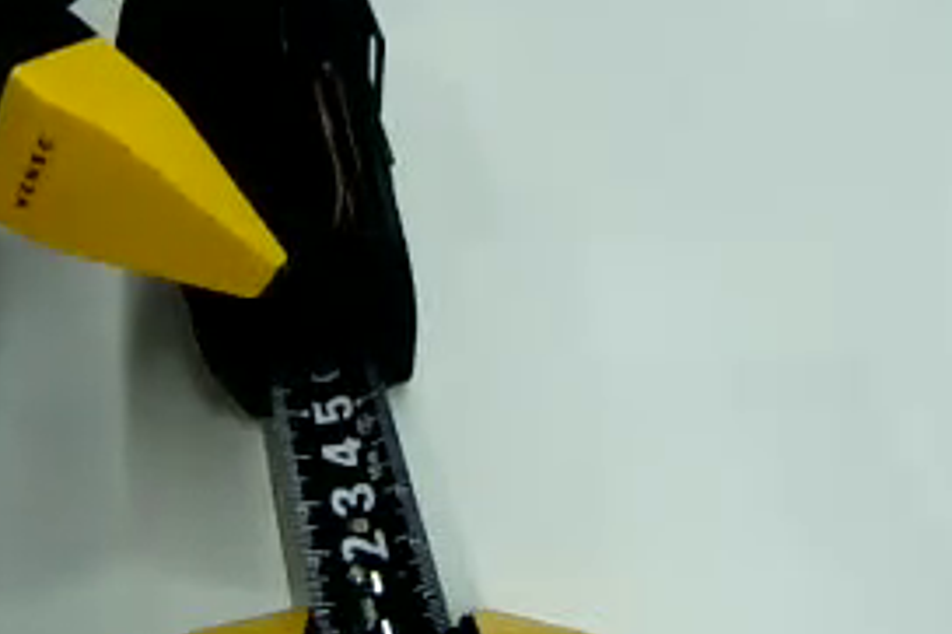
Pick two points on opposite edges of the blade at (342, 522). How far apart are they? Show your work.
Real size ~ 2.4 cm
Endpoints: (284, 541), (414, 500)
Size in pixels = sqrt((414 - 284)**2 + (541 - 500)**2) = 136 px
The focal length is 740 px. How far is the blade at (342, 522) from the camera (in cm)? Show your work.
Distance = focal length * real size / size in pixels = 740 * 2.4 / 136 = 13.1 cm
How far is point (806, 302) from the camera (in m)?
0.158
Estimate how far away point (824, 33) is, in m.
0.224
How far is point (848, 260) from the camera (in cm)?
16.4
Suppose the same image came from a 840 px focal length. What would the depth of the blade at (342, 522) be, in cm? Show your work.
Distance = focal length * real size / size in pixels = 840 * 2.4 / 136 = 14.8 cm
